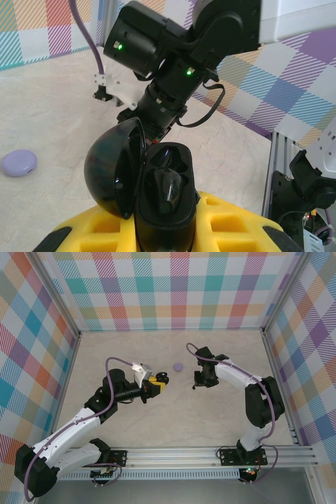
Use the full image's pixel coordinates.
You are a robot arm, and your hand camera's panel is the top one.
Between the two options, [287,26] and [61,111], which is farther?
[61,111]

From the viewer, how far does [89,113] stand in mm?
504

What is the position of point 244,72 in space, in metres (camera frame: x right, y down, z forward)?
(0.261, -0.180, 0.676)

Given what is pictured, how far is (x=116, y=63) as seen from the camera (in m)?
0.738

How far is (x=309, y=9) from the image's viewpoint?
7.81 inches

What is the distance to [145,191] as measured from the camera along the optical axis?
2.77 inches

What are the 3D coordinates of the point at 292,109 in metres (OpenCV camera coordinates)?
(0.413, -0.056, 0.659)

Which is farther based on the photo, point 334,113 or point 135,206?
point 334,113

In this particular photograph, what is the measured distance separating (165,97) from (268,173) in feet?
1.356

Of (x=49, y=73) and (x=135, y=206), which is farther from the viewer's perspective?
(x=49, y=73)

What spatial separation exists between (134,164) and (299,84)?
69.8 centimetres

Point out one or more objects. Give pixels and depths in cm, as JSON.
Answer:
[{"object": "black charging case", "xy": [164, 210], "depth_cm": 6.2}]

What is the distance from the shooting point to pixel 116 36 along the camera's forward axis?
0.226m

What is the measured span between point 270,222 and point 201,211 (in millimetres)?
21

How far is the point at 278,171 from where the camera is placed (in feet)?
1.773

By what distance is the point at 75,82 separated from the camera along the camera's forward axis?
0.579 meters

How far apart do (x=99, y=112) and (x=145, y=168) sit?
18.25 inches

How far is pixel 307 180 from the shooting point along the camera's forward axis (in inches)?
14.67
